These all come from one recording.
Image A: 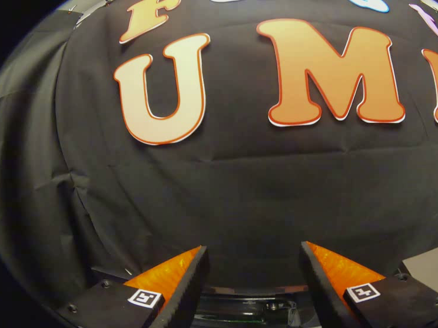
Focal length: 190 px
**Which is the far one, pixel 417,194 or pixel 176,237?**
pixel 176,237

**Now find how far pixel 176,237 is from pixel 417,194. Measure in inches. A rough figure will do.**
33

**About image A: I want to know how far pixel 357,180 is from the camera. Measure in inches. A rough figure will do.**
16

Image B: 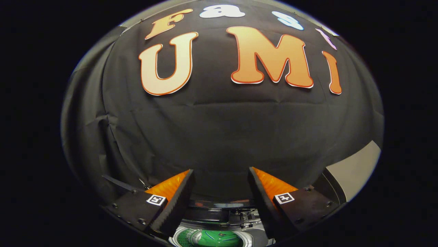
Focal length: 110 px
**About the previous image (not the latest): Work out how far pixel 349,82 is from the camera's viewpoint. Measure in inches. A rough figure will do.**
13

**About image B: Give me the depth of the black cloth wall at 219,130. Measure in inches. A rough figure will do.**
18

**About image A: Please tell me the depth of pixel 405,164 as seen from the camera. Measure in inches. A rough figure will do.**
14

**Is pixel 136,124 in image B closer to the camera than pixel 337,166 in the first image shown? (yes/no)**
no

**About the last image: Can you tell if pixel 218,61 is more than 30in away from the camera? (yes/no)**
no

